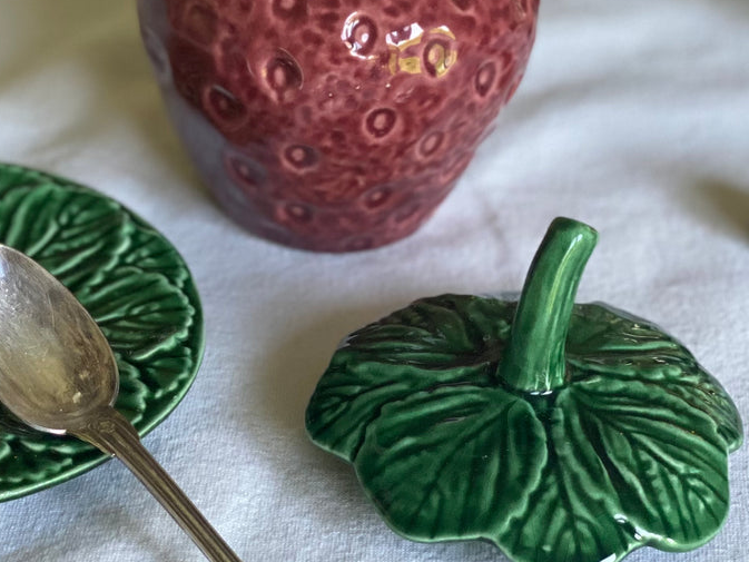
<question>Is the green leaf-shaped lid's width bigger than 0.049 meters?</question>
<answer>yes</answer>
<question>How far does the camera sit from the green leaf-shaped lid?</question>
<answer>Approximately 0.577 meters.</answer>
